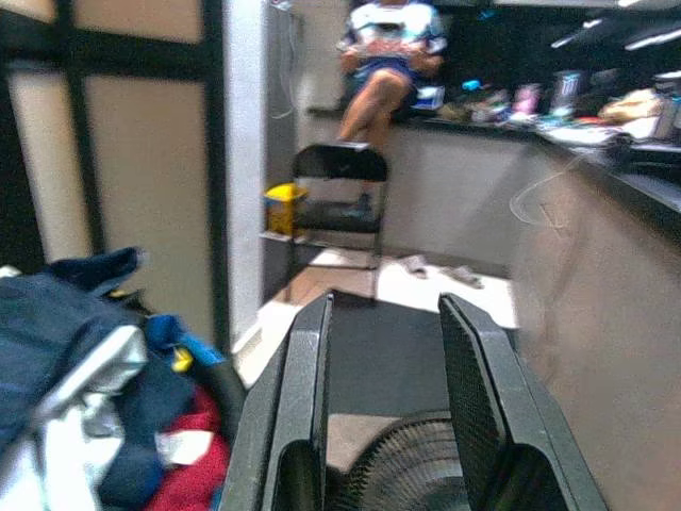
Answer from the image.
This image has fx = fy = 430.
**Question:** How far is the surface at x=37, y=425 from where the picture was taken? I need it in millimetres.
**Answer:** 228mm

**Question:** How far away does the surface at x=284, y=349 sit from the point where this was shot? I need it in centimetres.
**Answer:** 8.4cm

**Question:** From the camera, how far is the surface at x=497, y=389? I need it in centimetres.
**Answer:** 7.5cm

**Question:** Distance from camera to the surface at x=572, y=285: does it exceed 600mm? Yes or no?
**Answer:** Yes

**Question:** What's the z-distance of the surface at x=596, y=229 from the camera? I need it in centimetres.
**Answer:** 100.3cm

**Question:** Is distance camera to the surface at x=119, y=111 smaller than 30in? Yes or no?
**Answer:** No

